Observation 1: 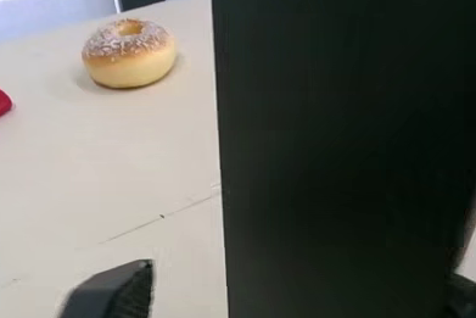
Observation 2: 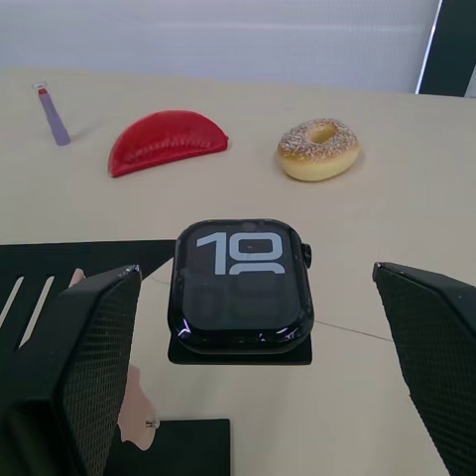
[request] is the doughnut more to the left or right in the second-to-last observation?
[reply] left
